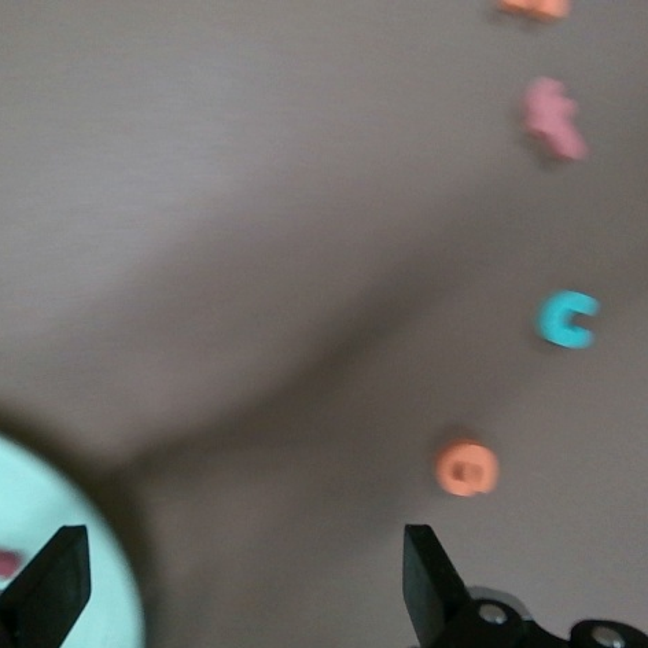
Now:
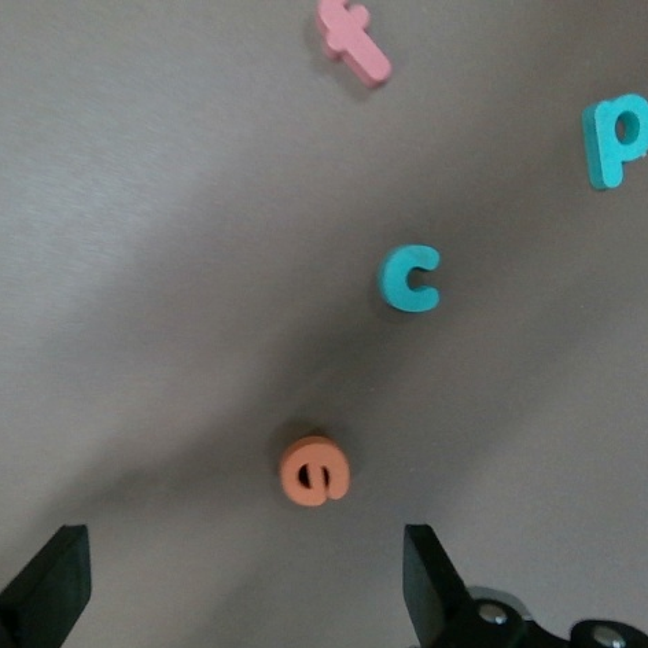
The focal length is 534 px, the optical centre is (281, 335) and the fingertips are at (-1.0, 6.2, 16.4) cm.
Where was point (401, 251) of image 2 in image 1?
[563, 296]
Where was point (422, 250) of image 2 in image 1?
[582, 297]
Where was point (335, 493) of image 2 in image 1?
[483, 488]
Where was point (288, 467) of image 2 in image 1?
[446, 461]
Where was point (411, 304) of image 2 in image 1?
[565, 340]
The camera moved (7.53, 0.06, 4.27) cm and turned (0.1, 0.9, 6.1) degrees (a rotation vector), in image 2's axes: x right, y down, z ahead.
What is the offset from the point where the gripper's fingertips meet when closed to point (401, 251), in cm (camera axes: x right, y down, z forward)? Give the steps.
Match in image 1: (563, 296)
Lens distortion: small
With the camera's turn undone = (563, 296) rotated by (-0.1, -0.9, -6.1) degrees = (547, 268)
Disparity in x = 547 - 401 = 146 px
Pixels from centre = 547 - 281 = 266 px
Depth = (focal length * move right - pixels from centre * move ahead) / disparity = (534 * 7.53 - 266 * 4.27) / 146 = (4021.02 - 1135.82) / 146 = 2885.2 / 146 = 19.8 cm
Right of the camera = (x - centre x) * depth / focal length = (401 - 281) * 19.8 / 534 = 4.4 cm
Down from the camera = (y - centre y) * depth / focal length = (251 - 335) * 19.8 / 534 = -3.1 cm
Offset = (right, down, depth) - fingertips = (4.4, -3.1, 19.8) - (-1.0, 6.2, 16.4) = (5.4, -9.3, 3.4) cm
Would closing now pinch that exact spot? no
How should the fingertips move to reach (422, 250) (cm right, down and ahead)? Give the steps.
Match in image 1: (582, 297)
Lens distortion: small
With the camera's turn undone = (582, 297) rotated by (-0.1, -0.9, -6.1) degrees = (565, 267)
Disparity in x = 565 - 422 = 143 px
Pixels from centre = 565 - 281 = 284 px
Depth = (focal length * move right - pixels from centre * move ahead) / disparity = (534 * 7.53 - 284 * 4.27) / 143 = (4021.02 - 1212.68) / 143 = 2808.34 / 143 = 19.6 cm
Right of the camera = (x - centre x) * depth / focal length = (422 - 281) * 19.6 / 534 = 5.2 cm
Down from the camera = (y - centre y) * depth / focal length = (250 - 335) * 19.6 / 534 = -3.1 cm
Offset = (right, down, depth) - fingertips = (5.2, -3.1, 19.6) - (-1.0, 6.2, 16.4) = (6.2, -9.3, 3.2) cm
Would closing now pinch that exact spot? no
